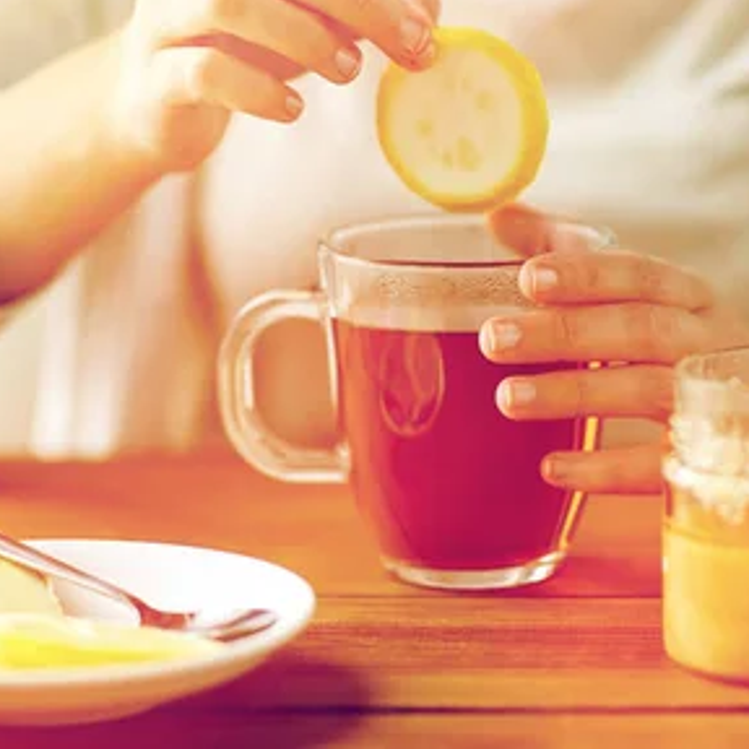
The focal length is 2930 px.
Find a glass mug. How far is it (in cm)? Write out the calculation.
Position in the image: (417, 404)
Edge pixels: (334, 232), (511, 586)
Size in pixels = √((511 − 334)² + (586 − 232)²) = 396 px
Actual size ≈ 12.4 cm
Distance from the camera = focal length × actual size ÷ size in pixels = 2930 × 12.4 ÷ 396 = 91.7 cm
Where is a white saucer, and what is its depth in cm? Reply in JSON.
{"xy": [71, 685], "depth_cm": 77.2}
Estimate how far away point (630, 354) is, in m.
0.933
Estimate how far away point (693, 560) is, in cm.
84.6
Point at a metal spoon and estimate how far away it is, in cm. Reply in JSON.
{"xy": [97, 583], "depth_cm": 87.6}
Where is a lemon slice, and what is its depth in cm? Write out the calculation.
Position in the image: (464, 123)
Edge pixels: (453, 209), (474, 29)
Size in pixels = √((474 − 453)² + (209 − 29)²) = 181 px
Actual size ≈ 5.9 cm
Distance from the camera = focal length × actual size ÷ size in pixels = 2930 × 5.9 ÷ 181 = 95.5 cm
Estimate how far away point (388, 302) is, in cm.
90.6
